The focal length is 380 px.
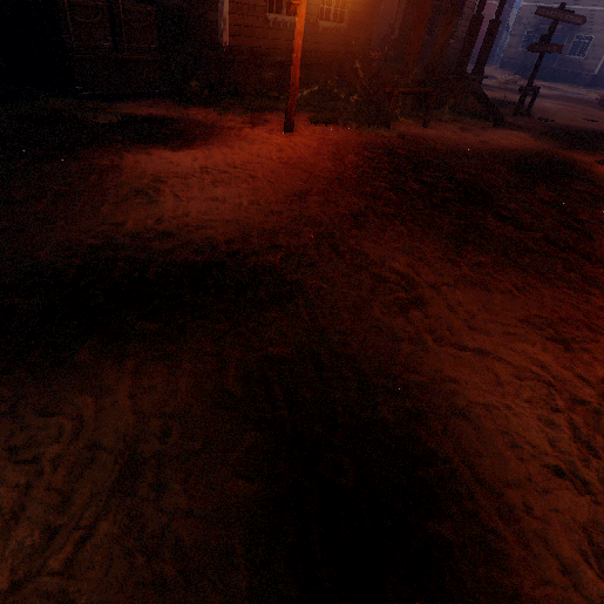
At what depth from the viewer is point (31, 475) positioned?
1.81 meters

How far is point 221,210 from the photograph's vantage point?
14.4ft

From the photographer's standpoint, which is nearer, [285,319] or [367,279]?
[285,319]

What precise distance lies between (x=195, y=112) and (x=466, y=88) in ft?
27.5

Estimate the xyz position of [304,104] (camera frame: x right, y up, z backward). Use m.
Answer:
(0.05, 5.52, -10.33)

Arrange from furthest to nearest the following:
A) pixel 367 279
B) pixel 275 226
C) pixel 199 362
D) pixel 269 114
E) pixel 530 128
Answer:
pixel 530 128, pixel 269 114, pixel 275 226, pixel 367 279, pixel 199 362

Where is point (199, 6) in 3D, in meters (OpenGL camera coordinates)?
(-2.46, 7.10, -8.72)

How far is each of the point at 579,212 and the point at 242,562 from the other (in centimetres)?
679

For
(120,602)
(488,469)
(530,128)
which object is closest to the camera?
(120,602)

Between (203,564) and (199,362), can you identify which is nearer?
(203,564)

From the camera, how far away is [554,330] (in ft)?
11.0

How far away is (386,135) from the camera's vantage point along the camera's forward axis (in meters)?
8.53

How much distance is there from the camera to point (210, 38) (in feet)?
29.2

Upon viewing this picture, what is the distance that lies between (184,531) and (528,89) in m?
16.9

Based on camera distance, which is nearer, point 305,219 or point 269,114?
point 305,219

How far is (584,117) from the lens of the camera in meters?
15.5

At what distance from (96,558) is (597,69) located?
41.4 meters

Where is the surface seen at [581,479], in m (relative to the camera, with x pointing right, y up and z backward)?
(1.60, -1.01, -2.23)

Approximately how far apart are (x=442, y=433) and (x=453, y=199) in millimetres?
4344

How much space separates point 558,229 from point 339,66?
9047mm

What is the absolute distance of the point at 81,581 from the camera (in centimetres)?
152

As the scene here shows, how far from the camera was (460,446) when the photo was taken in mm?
2290

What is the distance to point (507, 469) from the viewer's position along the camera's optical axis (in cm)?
220
